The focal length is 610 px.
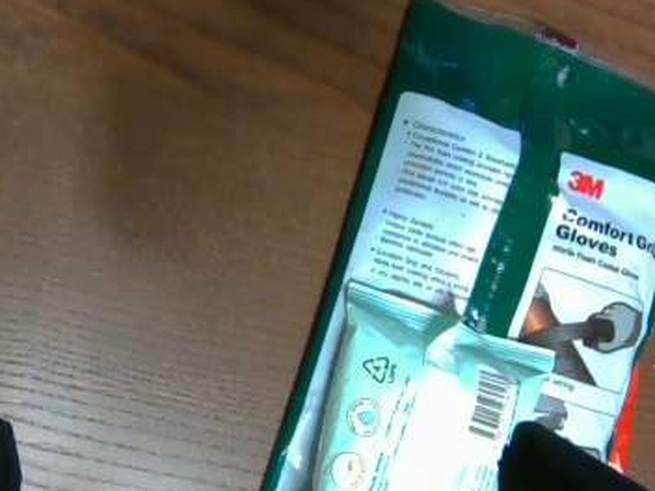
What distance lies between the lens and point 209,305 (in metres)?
0.227

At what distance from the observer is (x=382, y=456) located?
216 millimetres

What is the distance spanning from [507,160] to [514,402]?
0.300 feet

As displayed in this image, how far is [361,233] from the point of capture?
234mm

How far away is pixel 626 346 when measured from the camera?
257mm

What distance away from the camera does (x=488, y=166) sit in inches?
9.48

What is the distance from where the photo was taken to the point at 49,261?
0.687 ft

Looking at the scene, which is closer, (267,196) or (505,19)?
(267,196)

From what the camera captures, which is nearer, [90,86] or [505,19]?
[90,86]

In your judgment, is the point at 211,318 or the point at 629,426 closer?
the point at 211,318

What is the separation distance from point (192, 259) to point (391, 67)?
10.8 cm

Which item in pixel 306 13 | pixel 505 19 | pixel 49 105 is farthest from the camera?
pixel 505 19

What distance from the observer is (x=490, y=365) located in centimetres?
23.4

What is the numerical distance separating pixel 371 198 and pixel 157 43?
0.099m

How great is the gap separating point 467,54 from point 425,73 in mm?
20

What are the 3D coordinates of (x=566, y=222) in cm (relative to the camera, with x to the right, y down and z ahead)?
(9.3, -0.9, 24.8)

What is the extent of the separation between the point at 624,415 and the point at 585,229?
0.269ft

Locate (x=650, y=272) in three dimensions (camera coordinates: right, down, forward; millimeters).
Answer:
(130, 11, 261)

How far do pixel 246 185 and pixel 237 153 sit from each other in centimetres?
1.2

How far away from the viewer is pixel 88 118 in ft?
0.691

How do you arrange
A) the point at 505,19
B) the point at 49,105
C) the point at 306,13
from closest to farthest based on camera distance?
the point at 49,105 < the point at 306,13 < the point at 505,19

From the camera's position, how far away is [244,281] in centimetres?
23.1

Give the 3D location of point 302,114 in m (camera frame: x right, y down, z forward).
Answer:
(-0.010, -0.051, 0.234)
